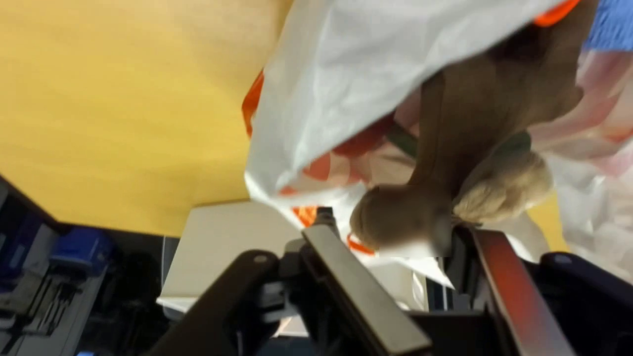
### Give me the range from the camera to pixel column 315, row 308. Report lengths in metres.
0.116 m

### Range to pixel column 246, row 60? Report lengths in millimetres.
349 mm

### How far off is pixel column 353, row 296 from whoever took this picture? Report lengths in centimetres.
8.9 cm

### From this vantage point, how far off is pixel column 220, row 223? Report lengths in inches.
22.8 in

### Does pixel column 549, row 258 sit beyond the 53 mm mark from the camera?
Yes

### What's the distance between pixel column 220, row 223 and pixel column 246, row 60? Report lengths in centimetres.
30.8 cm

